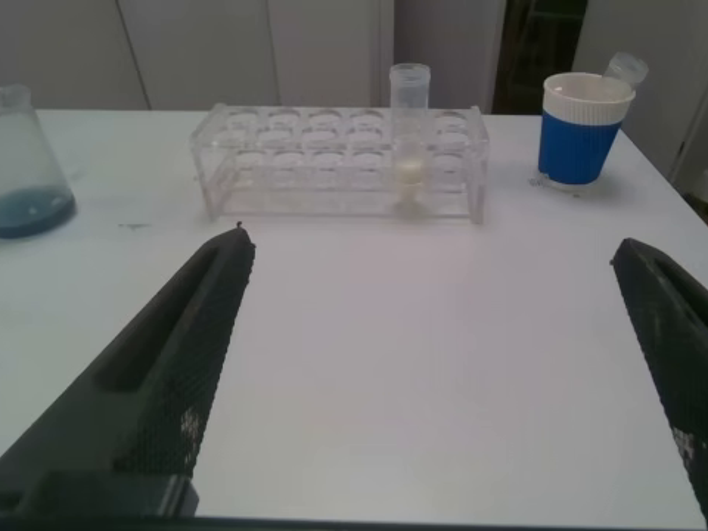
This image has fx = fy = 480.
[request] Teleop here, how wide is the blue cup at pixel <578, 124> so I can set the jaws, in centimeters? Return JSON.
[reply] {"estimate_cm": 6.5}
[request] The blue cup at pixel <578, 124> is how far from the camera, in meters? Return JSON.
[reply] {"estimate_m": 0.413}
